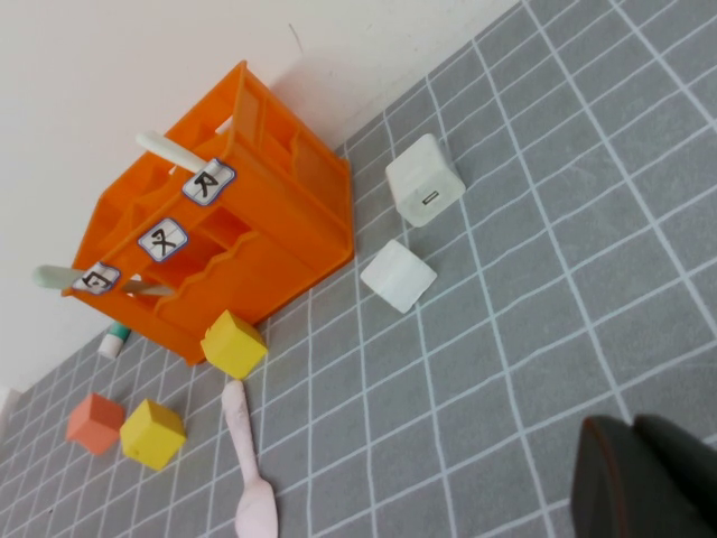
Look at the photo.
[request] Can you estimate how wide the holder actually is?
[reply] 0.228 meters
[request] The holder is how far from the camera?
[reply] 0.510 meters
